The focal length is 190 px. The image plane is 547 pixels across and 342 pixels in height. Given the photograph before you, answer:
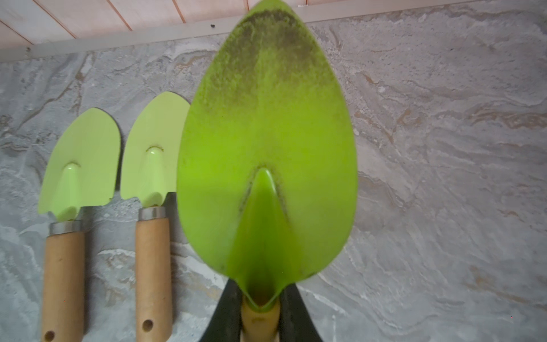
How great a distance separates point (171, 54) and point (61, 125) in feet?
0.426

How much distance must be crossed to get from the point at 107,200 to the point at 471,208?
0.917ft

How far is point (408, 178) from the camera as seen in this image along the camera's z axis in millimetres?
144

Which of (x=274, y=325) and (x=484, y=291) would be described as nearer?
(x=274, y=325)

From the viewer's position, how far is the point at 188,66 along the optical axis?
0.186 meters

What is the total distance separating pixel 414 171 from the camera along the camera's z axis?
14.5 centimetres

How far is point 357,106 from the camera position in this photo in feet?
0.522

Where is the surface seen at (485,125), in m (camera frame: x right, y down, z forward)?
(0.170, -0.030, 0.145)

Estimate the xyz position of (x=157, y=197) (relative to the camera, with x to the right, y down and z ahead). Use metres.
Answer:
(-0.081, 0.021, 0.147)

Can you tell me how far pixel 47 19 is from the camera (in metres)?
0.219

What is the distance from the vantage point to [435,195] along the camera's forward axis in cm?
14.0

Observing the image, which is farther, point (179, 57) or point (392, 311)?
point (179, 57)

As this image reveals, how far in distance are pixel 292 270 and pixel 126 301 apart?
0.535 feet

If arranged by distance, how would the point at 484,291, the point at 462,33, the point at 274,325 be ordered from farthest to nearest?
1. the point at 462,33
2. the point at 484,291
3. the point at 274,325

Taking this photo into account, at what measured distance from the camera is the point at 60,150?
0.576ft

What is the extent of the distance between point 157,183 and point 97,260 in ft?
0.282

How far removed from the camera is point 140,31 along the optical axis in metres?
0.227
